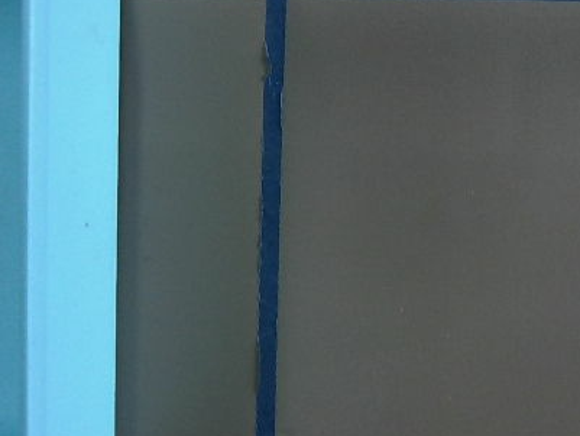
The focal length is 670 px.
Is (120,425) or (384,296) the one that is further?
(120,425)

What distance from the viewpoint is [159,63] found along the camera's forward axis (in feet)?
1.119

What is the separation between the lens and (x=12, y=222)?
35.8cm

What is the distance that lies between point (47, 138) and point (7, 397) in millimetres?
180

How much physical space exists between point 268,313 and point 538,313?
13.8cm

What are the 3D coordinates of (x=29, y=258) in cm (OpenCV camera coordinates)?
(-8.9, 1.4, 24.3)

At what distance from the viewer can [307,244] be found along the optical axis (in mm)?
344

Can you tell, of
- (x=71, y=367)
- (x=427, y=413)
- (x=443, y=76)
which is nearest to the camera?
(x=71, y=367)

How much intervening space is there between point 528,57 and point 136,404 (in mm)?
268

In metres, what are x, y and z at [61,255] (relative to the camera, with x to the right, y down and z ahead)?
(-0.089, 0.014, 0.274)

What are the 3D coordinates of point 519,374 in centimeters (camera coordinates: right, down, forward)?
(11.8, 8.0, 33.9)

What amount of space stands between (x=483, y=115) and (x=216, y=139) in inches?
5.33

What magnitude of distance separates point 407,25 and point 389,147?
6.1 centimetres

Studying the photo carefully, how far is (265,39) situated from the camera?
1.094ft

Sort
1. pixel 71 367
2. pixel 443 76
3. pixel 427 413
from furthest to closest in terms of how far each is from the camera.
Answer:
pixel 427 413
pixel 443 76
pixel 71 367

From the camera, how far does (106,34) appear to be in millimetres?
317

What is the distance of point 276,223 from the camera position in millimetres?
344

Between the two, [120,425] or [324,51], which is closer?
[324,51]

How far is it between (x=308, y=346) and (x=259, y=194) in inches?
3.24

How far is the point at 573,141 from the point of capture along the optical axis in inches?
12.61

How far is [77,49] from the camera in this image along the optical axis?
278 millimetres

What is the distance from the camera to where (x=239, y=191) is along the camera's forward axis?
0.345m
